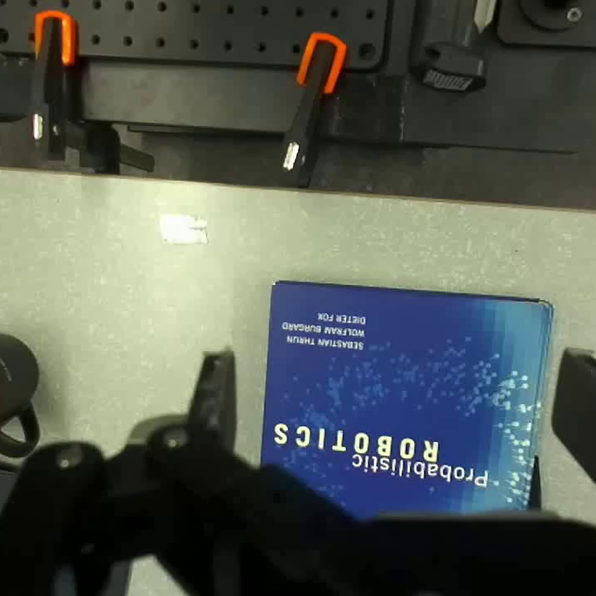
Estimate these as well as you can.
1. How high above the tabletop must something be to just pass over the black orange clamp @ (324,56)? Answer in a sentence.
Measured up from the tabletop, the highest point of the black orange clamp @ (324,56) is at 62 millimetres.
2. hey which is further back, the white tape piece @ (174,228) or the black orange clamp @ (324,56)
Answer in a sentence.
In this photo, of the white tape piece @ (174,228) and the black orange clamp @ (324,56), the more distant one is the white tape piece.
